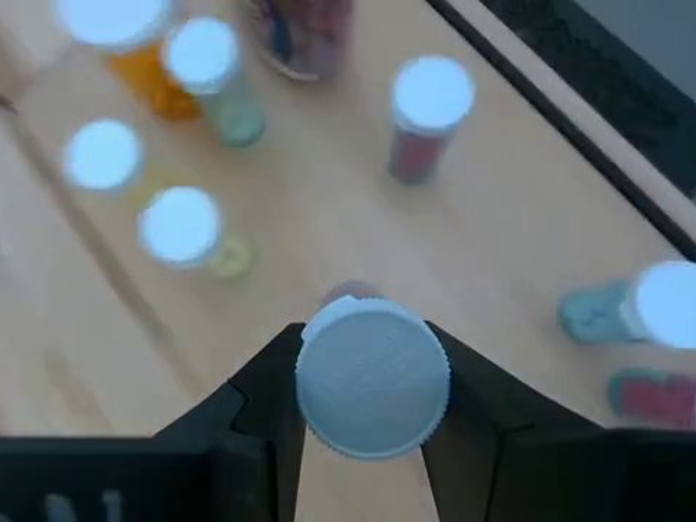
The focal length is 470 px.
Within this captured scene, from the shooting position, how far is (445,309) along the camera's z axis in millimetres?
206

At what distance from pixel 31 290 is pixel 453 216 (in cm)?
23.9

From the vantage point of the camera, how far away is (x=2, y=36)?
0.29 metres

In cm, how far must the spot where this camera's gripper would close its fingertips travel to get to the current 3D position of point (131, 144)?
11.0

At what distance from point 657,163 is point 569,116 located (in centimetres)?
36.9

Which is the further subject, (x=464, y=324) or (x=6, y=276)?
(x=6, y=276)

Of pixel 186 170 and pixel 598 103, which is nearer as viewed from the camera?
pixel 186 170

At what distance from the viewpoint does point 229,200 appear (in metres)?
0.22

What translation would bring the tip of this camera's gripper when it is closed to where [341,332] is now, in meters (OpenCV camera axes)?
(-0.003, -0.006, -0.024)

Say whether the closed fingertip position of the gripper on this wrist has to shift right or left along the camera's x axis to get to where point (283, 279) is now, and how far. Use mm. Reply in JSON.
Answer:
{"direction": "left", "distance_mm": 31}

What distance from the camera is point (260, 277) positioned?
211 millimetres

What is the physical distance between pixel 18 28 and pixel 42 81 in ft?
0.15

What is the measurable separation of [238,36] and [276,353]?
7.80 inches

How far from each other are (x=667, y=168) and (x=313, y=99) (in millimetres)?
466

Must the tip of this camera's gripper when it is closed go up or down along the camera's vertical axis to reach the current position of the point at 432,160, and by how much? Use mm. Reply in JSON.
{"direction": "up", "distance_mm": 59}

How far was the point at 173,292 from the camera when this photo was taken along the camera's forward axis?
0.21 metres

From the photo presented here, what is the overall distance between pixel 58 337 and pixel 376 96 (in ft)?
0.71

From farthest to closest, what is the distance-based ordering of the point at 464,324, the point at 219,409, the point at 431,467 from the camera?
the point at 464,324 → the point at 431,467 → the point at 219,409

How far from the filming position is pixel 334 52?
7.72 inches

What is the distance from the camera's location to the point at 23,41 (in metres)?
0.29

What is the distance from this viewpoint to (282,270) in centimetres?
21.1

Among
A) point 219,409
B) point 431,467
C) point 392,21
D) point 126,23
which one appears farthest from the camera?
point 392,21

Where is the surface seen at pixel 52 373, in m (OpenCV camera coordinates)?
(-0.167, 0.064, 0.250)

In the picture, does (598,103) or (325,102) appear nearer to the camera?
(325,102)

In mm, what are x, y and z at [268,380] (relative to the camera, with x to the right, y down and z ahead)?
(-13, 19, 74)

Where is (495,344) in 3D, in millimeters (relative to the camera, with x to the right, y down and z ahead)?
(62, 35, 203)

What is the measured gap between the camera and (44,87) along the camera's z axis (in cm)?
28.1
